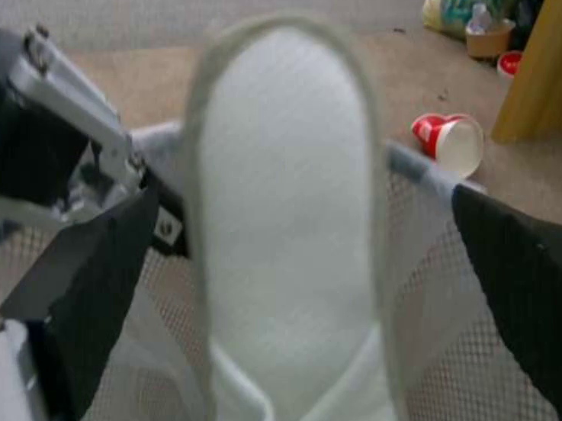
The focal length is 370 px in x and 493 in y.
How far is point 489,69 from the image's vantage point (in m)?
1.213

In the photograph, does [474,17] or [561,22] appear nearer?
[561,22]

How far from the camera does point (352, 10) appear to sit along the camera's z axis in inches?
56.97

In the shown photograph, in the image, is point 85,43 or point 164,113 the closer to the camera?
point 164,113

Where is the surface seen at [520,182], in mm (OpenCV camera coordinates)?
(507, -44, 779)

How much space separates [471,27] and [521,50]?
0.167 m

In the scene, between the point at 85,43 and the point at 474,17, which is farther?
the point at 474,17

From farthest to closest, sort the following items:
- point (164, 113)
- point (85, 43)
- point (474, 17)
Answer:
point (474, 17) > point (85, 43) > point (164, 113)

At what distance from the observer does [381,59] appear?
1138 mm

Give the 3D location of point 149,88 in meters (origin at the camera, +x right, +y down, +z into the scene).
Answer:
(-0.297, -0.205, 0.818)

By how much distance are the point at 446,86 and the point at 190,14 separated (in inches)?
32.02

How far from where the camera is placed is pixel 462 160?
73.5cm

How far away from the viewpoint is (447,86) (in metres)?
1.070

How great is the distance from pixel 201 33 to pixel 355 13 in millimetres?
660

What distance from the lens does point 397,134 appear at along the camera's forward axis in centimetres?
84.3

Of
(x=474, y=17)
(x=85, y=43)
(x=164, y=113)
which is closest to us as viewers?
(x=164, y=113)

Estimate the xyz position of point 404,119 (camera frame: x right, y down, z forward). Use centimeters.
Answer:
(30.1, -16.7, 89.6)

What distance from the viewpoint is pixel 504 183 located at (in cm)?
76.7

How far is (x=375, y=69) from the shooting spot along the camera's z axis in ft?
3.524

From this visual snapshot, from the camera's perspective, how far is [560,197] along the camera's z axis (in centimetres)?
75.9

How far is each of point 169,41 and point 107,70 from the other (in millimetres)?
220

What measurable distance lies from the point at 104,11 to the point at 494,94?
1183mm

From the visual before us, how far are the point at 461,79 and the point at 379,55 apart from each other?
254mm
